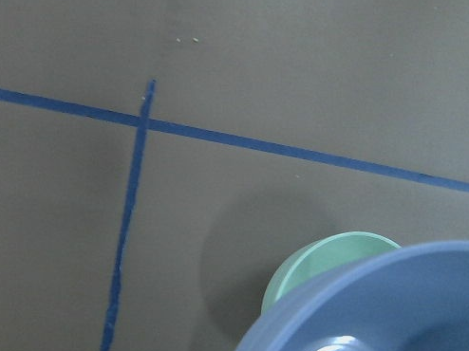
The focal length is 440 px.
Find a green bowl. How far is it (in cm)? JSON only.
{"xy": [339, 249], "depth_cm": 38.9}
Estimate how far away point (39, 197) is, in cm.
36.7
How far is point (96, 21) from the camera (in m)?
0.379
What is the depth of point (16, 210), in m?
0.363
